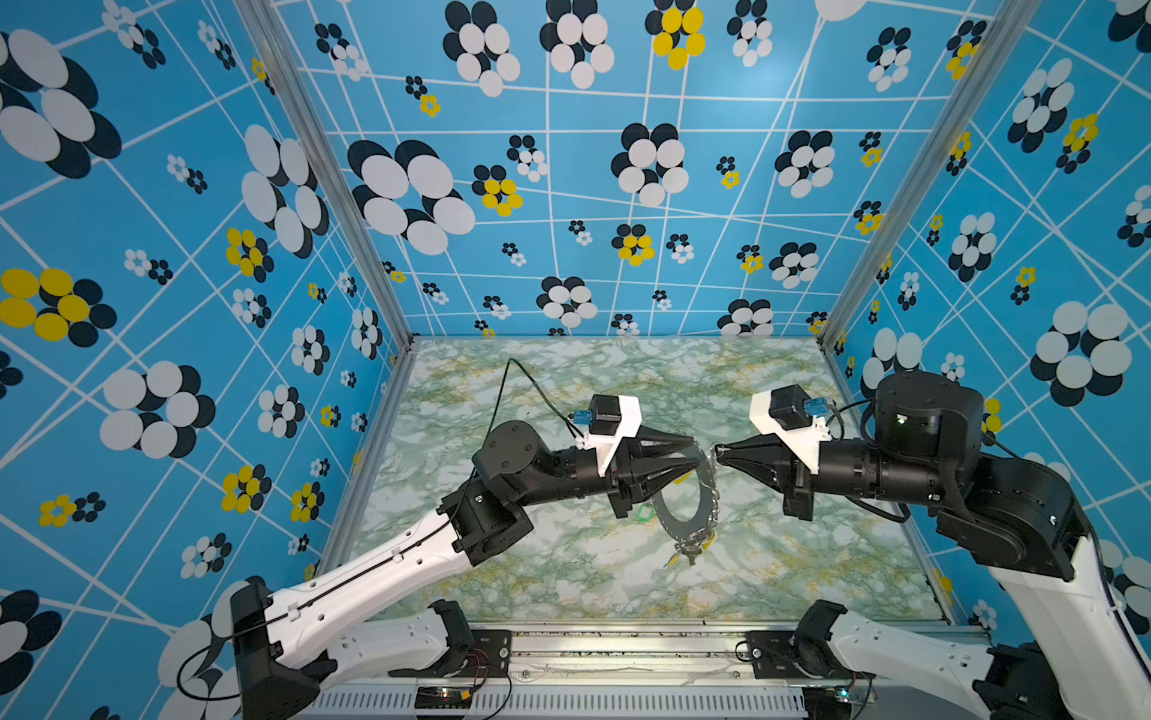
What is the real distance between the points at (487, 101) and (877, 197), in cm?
82.5
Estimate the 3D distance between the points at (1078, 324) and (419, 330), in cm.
133.5
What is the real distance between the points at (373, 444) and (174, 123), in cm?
69.6
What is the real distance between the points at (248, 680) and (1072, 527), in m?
0.68
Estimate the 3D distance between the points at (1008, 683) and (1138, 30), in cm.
79.4
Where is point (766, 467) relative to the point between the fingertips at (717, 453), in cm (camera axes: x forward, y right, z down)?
-5.3, 3.5, 0.5
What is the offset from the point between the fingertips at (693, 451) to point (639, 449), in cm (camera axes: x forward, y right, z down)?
3.2, -5.6, 0.3
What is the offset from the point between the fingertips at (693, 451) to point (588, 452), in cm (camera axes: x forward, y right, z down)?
-2.4, -11.7, -0.3
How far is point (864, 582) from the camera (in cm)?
82.4
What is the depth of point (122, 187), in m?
0.52
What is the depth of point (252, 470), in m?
0.72
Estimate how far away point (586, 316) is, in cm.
121.2
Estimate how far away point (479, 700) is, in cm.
71.5
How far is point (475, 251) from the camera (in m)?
1.06
